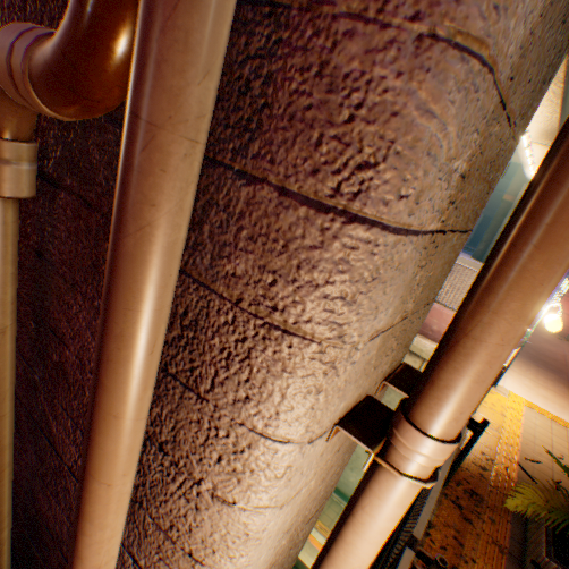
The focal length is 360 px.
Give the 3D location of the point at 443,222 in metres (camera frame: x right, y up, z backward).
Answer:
(0.55, 0.21, -1.29)

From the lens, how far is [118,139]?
1398mm

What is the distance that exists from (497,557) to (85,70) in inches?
230

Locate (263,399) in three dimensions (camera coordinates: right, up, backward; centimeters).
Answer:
(-7, -39, -120)

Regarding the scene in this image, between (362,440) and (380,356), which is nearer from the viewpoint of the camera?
(362,440)

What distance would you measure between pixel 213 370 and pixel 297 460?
462 millimetres

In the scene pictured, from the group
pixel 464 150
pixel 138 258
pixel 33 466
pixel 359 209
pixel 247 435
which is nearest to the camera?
pixel 138 258

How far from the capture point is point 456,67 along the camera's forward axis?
0.86 m

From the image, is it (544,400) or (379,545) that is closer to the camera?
(379,545)

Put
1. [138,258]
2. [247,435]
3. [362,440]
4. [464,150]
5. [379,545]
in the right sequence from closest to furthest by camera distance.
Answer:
[138,258] → [464,150] → [247,435] → [362,440] → [379,545]

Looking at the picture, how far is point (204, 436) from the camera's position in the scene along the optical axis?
134 cm

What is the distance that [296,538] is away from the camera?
2218 millimetres

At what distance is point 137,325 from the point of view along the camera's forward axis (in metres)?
0.97

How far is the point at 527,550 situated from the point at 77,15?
6129 mm

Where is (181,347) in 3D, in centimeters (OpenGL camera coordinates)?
(-39, -24, -133)

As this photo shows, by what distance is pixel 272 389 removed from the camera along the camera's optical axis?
3.87 feet

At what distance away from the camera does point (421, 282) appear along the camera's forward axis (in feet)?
4.85

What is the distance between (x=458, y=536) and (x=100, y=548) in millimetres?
4580

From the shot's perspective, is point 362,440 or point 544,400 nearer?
point 362,440

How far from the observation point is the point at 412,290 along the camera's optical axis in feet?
4.63

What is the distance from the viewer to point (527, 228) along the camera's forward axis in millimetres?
1078

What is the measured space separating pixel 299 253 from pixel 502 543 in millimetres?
5414

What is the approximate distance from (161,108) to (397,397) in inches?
426
